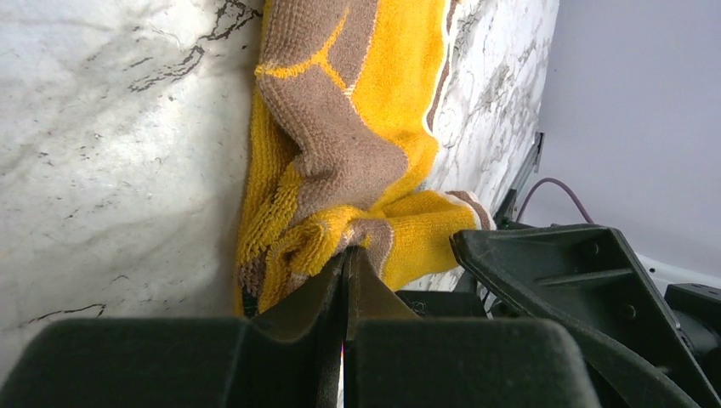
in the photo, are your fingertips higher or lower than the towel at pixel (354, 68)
lower

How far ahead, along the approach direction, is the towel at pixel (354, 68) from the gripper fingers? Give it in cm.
about 4.3 centimeters

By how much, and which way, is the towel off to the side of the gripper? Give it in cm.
right: 0.4 centimeters

